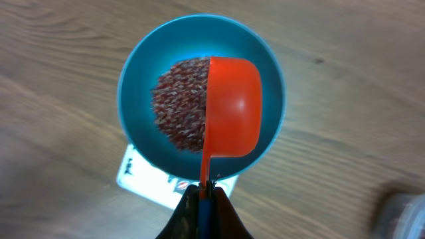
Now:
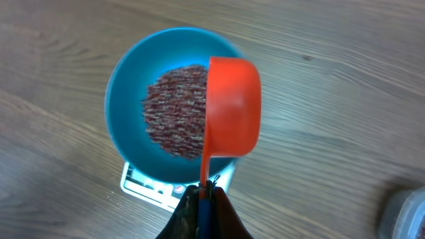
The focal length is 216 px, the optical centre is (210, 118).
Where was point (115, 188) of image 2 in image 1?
[110, 181]
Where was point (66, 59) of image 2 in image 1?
[60, 36]
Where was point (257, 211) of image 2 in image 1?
[261, 210]
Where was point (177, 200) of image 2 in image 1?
[180, 196]
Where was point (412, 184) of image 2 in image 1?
[408, 188]
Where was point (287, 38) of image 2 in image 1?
[302, 39]
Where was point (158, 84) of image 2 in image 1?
[170, 73]
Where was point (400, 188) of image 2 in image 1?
[397, 191]
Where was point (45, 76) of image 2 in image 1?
[33, 52]
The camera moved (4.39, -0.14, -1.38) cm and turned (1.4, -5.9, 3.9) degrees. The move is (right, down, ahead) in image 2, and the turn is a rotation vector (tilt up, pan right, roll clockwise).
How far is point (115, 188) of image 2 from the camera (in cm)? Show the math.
Match in image 1: (110, 181)
Lens distortion: small
With the camera's turn undone = (110, 181) rotated by (-1.4, 5.9, -3.9) degrees = (140, 190)
Shift in x = 140 - 115 = 25 px
Pixels from centre = 140 - 210 = -70 px
Depth = (focal length * move right - pixels from centre * move ahead) / shift = (216 * 4.39 - (-70) * (-1.38)) / 25 = (948.24 - 96.6) / 25 = 851.64 / 25 = 34.1 cm
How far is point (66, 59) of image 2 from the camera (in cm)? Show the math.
Match in image 1: (60, 36)
Lens distortion: small
With the camera's turn undone = (60, 36) rotated by (-1.4, 5.9, -3.9) degrees = (87, 56)
Shift in x = 87 - 66 = 21 px
Pixels from centre = 87 - 210 = -123 px
Depth = (focal length * move right - pixels from centre * move ahead) / shift = (216 * 4.39 - (-123) * (-1.38)) / 21 = (948.24 - 169.74) / 21 = 778.5 / 21 = 37.1 cm
